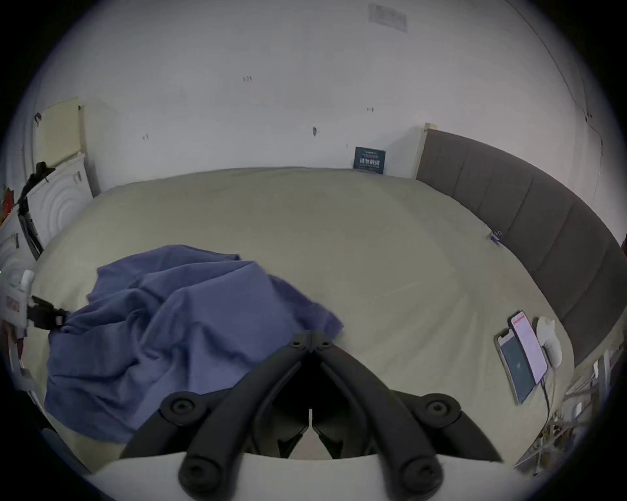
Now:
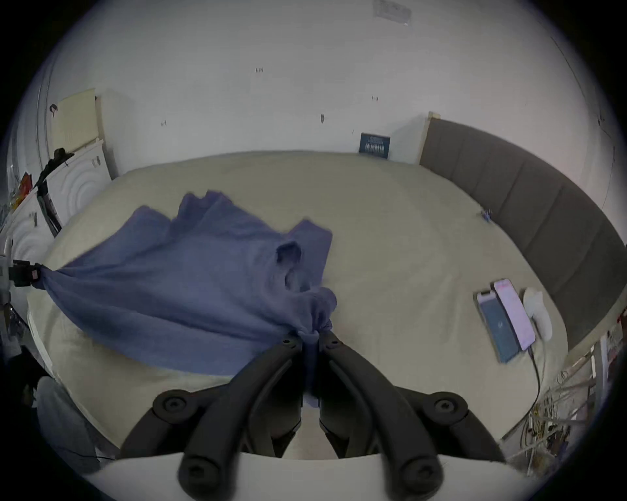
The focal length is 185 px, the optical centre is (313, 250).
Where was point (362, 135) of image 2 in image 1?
[357, 149]
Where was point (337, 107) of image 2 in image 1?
[330, 119]
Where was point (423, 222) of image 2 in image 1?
[438, 257]
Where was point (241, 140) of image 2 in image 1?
[227, 155]
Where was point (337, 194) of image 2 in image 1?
[340, 225]
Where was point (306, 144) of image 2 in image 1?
[297, 160]
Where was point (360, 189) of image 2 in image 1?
[364, 217]
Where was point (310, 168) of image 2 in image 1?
[304, 190]
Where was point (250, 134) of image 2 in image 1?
[236, 149]
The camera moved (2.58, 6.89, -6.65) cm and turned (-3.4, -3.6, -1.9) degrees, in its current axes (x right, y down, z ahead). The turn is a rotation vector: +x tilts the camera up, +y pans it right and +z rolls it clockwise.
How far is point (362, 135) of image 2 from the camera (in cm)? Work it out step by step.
In image 1: (357, 149)
Lens distortion: too large to triangulate
Depth: about 88.4 cm
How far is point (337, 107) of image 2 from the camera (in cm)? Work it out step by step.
In image 1: (330, 119)
Lens distortion: too large to triangulate
Depth: about 78.5 cm
